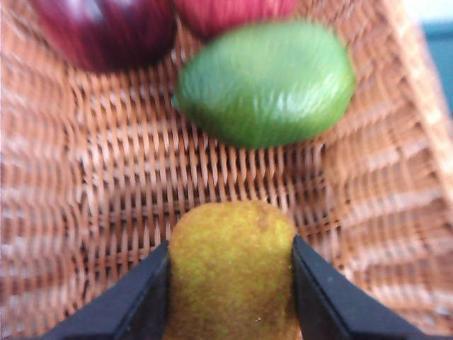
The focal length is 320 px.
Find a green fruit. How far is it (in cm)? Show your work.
Pixel: (271, 84)
Opposite edges: (173, 99), (352, 71)
Apparent size = √((352 - 173)² + (99 - 71)²) = 181 px
Real size ≈ 8.2 cm
Distance = focal length × real size / apparent size = 320 × 8.2 / 181 = 14.5 cm
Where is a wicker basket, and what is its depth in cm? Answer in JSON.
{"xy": [104, 166], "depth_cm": 17.0}
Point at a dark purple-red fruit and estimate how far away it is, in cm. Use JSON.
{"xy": [101, 35], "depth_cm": 14.1}
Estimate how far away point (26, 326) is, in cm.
12.3
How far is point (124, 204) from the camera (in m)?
0.168
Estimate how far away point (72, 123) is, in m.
0.170
